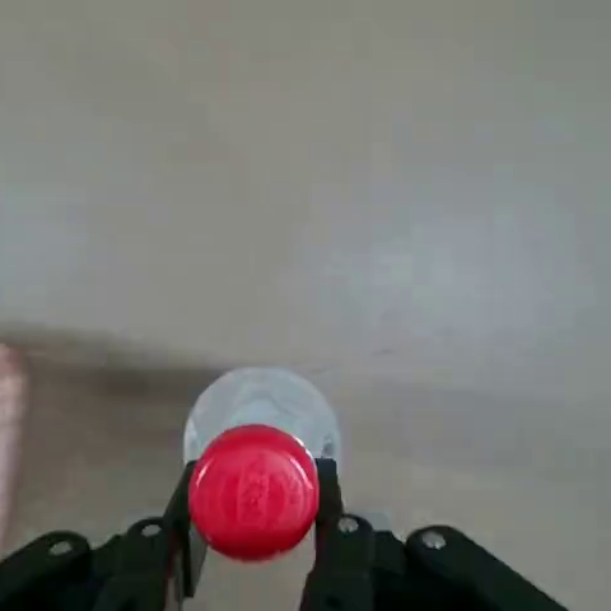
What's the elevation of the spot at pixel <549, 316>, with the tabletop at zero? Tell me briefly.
Relative to the tabletop, the height of the spot at pixel <549, 316> is 0.000 m.
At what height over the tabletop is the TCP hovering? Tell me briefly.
The tool tip's height over the tabletop is 0.295 m.
